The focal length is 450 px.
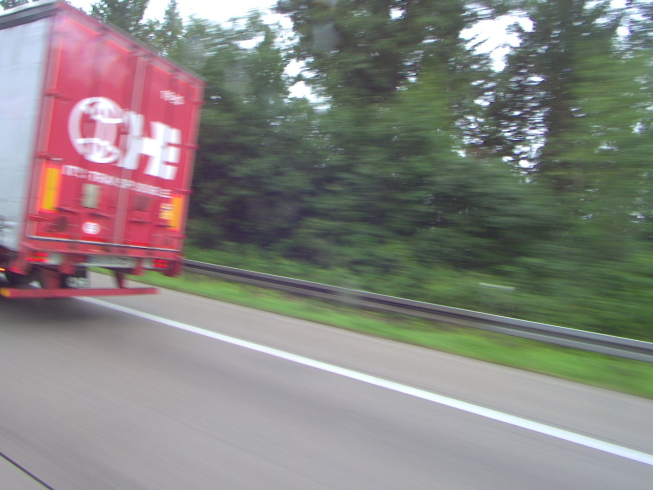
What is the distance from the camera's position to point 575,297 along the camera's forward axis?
11840 millimetres

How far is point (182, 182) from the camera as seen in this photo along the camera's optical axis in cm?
626

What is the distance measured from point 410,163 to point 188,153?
10047mm

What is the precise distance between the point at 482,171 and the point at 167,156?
10.8m

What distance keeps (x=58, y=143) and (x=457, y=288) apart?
10.4 metres

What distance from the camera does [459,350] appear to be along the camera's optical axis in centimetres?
828

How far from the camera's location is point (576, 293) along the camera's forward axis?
37.5 ft

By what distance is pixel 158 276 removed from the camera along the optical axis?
5.91 m

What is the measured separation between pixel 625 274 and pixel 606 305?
1.25m

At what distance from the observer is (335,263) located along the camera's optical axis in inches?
606

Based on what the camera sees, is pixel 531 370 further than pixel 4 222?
Yes

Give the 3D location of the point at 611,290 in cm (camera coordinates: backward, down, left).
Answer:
(-1169, 109, -708)

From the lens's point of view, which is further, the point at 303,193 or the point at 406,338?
the point at 303,193

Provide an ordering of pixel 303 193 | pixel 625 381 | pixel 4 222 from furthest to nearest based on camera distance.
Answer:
1. pixel 303 193
2. pixel 625 381
3. pixel 4 222

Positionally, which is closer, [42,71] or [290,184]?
[42,71]

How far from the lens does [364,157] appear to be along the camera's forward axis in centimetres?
1791

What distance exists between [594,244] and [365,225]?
7.05m

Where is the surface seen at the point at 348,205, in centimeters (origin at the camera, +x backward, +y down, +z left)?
(-1556, -132, -75)

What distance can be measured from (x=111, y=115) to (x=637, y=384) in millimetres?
8549

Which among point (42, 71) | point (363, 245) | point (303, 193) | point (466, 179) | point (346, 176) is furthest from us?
point (303, 193)

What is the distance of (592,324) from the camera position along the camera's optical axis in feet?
36.3

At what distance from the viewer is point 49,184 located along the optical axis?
4730 mm

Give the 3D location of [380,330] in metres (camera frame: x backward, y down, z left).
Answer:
(-9.08, 1.65, -1.08)
